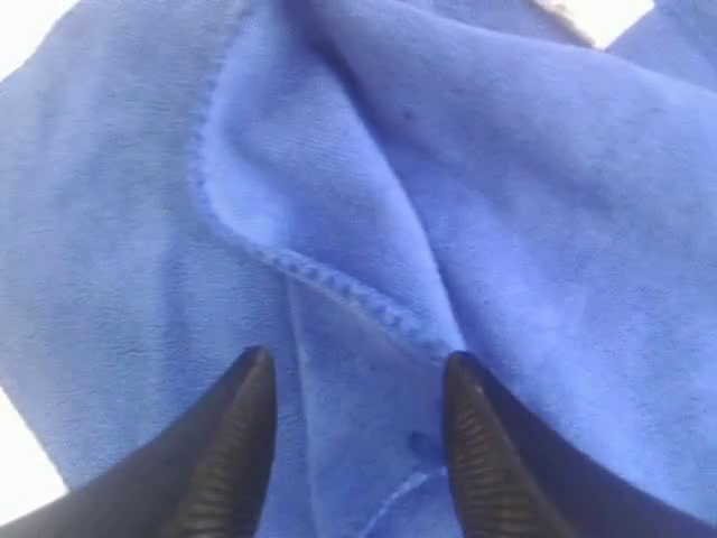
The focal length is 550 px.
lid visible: No
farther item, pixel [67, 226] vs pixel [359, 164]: Pixel [67, 226]
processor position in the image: Not visible
